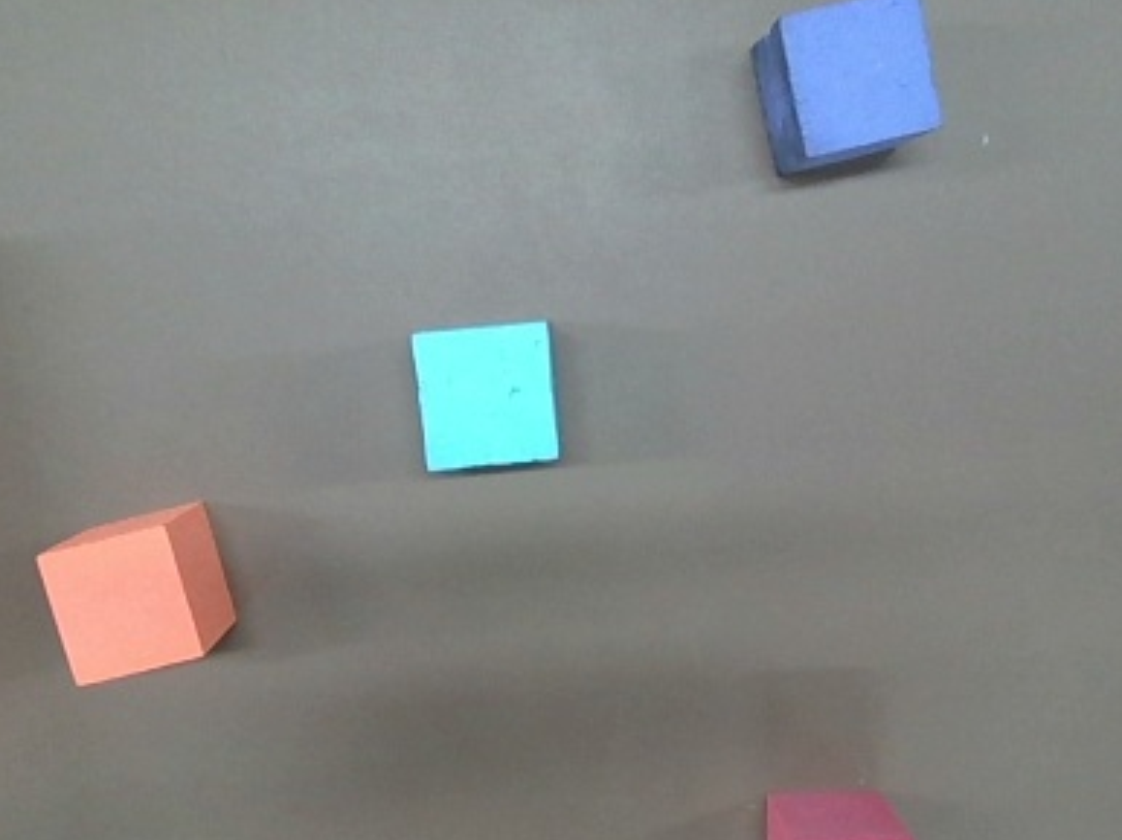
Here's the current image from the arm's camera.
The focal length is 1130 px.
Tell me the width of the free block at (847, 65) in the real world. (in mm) 71 millimeters.
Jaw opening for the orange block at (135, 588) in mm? 75 millimeters.
